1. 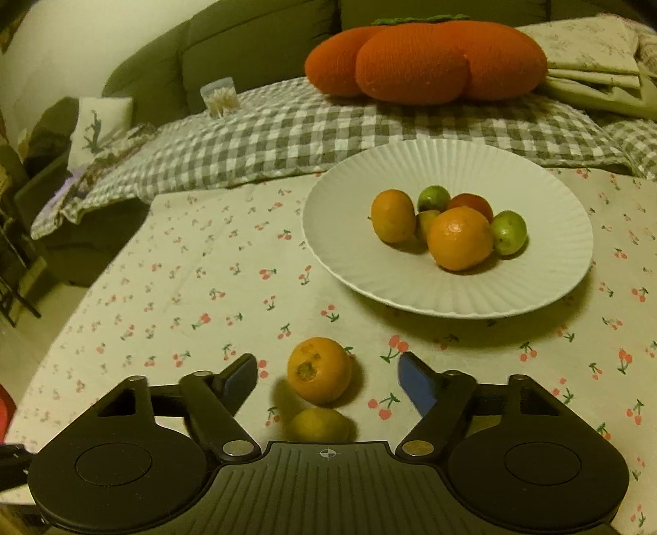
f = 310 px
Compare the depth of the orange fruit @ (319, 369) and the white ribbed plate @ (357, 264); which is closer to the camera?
Of the orange fruit @ (319, 369) and the white ribbed plate @ (357, 264), the lower depth value goes to the orange fruit.

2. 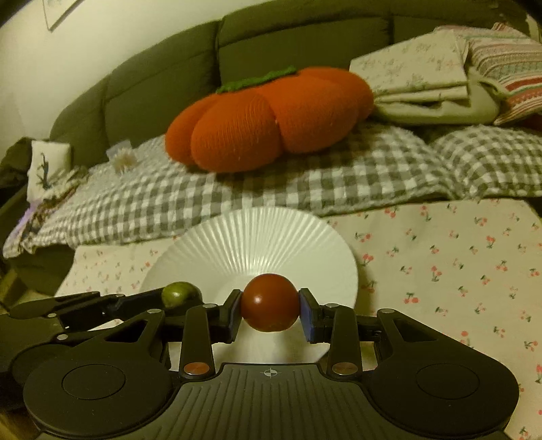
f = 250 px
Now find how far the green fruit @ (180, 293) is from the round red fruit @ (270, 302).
Measured point to point, the round red fruit @ (270, 302) and the green fruit @ (180, 293) are 9.4 cm apart.

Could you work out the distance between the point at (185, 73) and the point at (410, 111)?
Going straight from the point at (185, 73) to the point at (410, 111) covers 74.8 cm.

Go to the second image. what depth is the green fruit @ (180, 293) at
The distance from the camera to the green fruit @ (180, 293) is 18.2 cm.

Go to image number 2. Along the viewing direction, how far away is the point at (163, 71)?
The photo places the point at (163, 71) at a depth of 74.3 cm.

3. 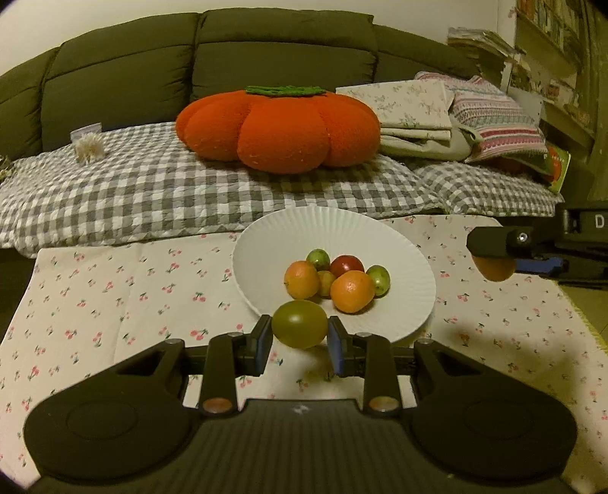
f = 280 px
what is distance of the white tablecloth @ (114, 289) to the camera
Along the camera's viewing axis, the white tablecloth @ (114, 289) is 28.1 cm out.

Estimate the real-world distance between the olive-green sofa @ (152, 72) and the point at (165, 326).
Straight-line distance, the olive-green sofa @ (152, 72) to the point at (165, 326): 80.0 cm.

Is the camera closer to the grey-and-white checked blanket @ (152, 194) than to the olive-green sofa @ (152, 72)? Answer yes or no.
Yes.

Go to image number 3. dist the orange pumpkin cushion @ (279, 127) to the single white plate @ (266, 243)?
The distance of the orange pumpkin cushion @ (279, 127) from the single white plate @ (266, 243) is about 16.3 cm.

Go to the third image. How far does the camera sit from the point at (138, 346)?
The photo places the point at (138, 346) at a depth of 22.9 cm.

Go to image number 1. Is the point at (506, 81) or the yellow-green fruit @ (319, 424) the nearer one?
Weighing the point at (506, 81) against the yellow-green fruit @ (319, 424) for camera distance, the nearer is the yellow-green fruit @ (319, 424).

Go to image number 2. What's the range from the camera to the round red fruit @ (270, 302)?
The distance between the lens and the round red fruit @ (270, 302) is 12.1 cm.

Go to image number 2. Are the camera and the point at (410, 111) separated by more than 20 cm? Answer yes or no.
Yes.

